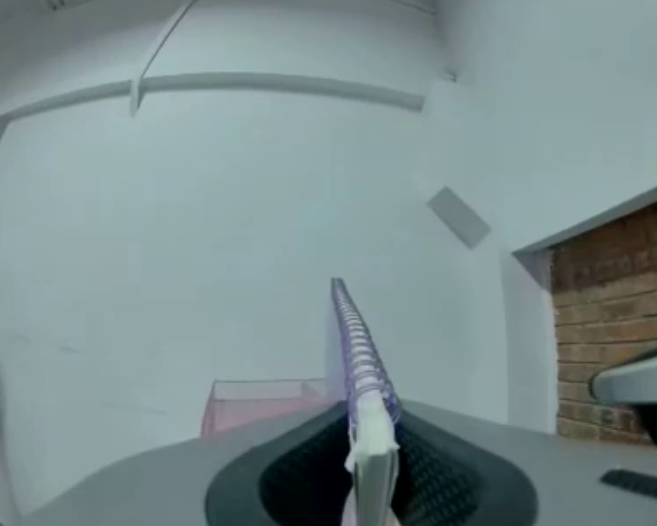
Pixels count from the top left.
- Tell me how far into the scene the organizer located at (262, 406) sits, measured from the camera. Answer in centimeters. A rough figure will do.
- 60 cm or so.
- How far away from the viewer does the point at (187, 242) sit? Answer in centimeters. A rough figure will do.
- Around 80 cm.
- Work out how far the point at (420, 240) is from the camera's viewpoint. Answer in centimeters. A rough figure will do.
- 87 cm from the camera.
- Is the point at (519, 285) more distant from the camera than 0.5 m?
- yes
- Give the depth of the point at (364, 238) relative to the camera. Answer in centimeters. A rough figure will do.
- Somewhere near 85 cm.
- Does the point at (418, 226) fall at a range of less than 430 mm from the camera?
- no
